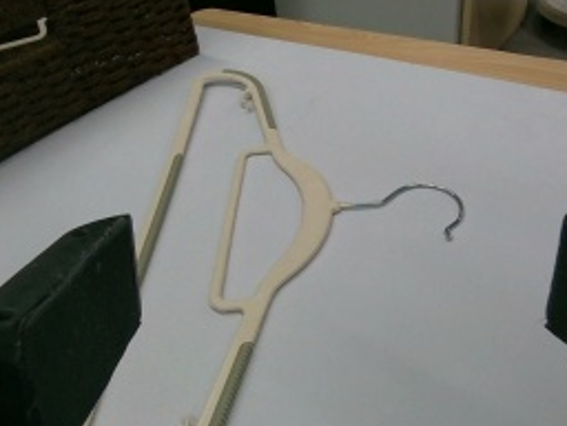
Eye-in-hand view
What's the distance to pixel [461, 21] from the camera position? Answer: approx. 56.3 inches
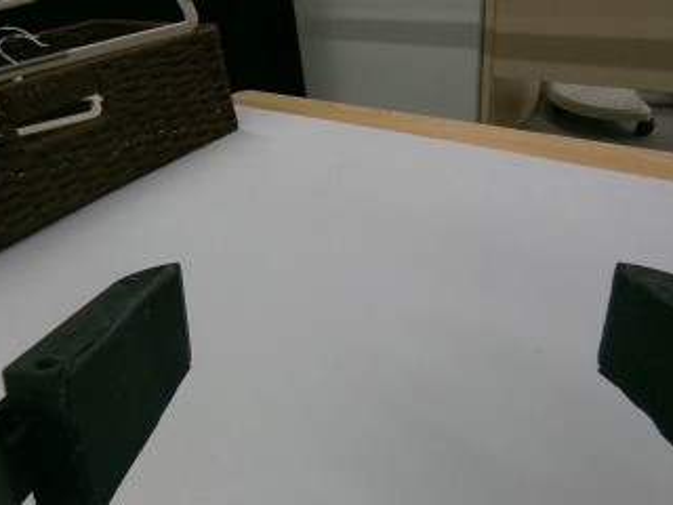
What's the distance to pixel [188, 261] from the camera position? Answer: approx. 14.2 inches
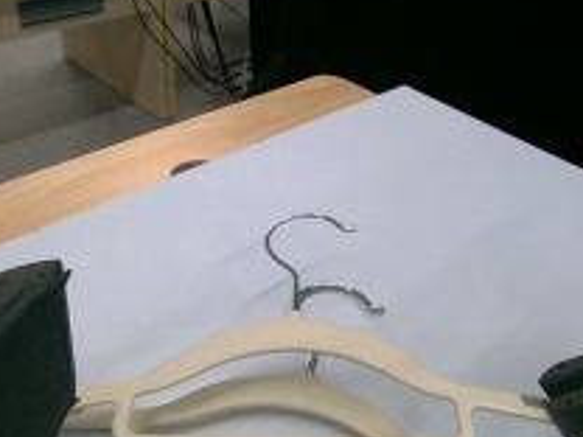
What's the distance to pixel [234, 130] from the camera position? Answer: approx. 22.4 inches
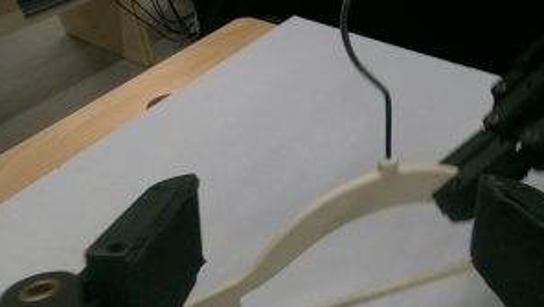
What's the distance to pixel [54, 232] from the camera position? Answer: approx. 13.2 inches
